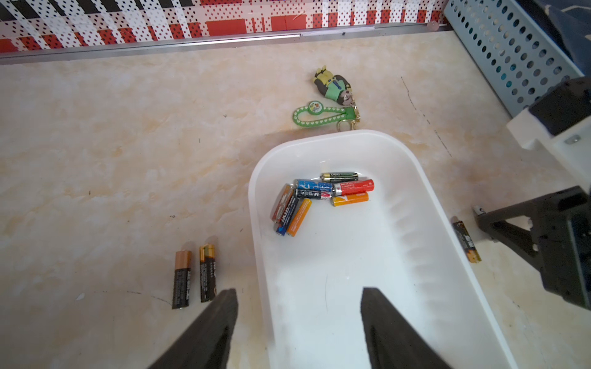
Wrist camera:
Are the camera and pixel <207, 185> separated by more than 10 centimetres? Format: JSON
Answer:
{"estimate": true}
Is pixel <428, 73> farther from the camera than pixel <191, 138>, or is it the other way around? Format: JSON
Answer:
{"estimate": "pixel <428, 73>"}
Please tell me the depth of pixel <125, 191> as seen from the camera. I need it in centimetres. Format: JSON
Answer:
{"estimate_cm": 24}
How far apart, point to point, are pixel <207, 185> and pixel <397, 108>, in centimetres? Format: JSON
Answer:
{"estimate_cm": 29}
